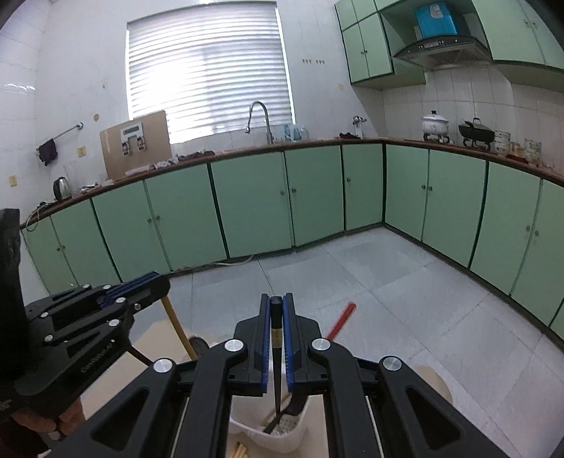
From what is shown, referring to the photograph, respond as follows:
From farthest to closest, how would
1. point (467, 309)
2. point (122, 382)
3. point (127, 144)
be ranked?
point (127, 144), point (467, 309), point (122, 382)

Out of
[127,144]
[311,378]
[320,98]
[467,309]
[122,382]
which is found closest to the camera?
[311,378]

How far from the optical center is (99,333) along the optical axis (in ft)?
0.292

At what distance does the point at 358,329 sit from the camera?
983mm

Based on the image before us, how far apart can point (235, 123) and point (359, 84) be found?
1.326m

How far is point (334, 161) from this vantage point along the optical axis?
1.620 meters

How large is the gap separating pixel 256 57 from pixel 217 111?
64.7 cm

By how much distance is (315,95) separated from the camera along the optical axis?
76.59 inches

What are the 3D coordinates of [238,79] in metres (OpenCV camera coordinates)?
(-0.370, -1.333, 1.702)

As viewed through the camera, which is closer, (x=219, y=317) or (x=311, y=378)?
(x=311, y=378)

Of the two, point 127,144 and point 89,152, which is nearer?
point 127,144

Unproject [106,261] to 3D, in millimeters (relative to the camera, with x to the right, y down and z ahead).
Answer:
(-1294, 223, 1328)

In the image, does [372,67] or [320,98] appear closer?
[372,67]

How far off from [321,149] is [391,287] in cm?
103.4

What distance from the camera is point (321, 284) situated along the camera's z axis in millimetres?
1341

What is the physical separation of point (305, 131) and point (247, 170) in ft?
2.864

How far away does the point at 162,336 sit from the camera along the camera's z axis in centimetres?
39.8

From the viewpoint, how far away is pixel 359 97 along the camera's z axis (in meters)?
2.077

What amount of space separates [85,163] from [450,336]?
2.879 metres

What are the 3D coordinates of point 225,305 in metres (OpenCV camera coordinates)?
(-0.325, 0.436, 1.250)

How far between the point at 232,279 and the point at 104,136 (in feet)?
4.751

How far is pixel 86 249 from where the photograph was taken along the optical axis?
4.079ft

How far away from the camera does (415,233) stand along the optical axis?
1.609 m
